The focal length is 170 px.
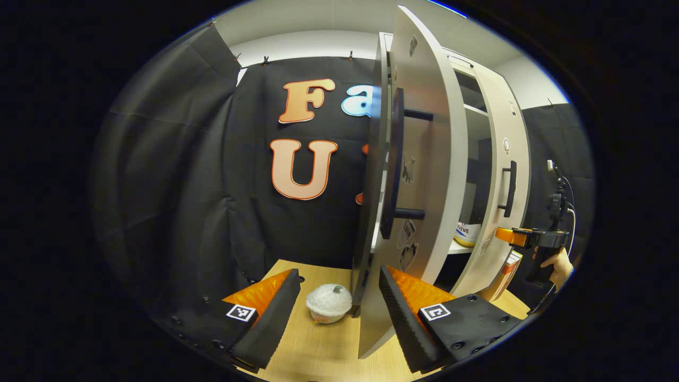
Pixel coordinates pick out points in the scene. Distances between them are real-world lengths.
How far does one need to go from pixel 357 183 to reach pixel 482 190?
57.5 centimetres

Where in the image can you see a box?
(509, 270)

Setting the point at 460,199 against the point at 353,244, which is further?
the point at 353,244

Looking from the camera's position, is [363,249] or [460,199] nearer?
[460,199]

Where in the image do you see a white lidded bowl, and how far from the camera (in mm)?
[329,303], 325 mm

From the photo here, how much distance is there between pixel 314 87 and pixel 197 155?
664mm

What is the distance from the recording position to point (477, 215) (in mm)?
551

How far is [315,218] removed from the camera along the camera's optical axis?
0.777 m

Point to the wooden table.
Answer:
(318, 350)

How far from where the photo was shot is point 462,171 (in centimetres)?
9.9

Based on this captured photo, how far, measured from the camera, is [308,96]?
27.63 inches

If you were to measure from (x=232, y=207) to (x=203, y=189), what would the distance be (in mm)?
189

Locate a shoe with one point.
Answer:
(467,233)

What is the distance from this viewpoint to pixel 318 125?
71.3 cm

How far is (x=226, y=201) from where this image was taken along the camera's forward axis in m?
0.680

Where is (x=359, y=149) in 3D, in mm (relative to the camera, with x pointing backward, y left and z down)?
(-715, -88, -212)

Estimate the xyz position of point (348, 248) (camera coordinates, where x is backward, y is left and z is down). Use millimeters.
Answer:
(-792, -45, 311)

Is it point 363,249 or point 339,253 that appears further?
point 339,253

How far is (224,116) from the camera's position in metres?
0.595

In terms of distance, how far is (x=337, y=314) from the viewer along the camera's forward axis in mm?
316

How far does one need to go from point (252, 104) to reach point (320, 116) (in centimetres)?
38.6
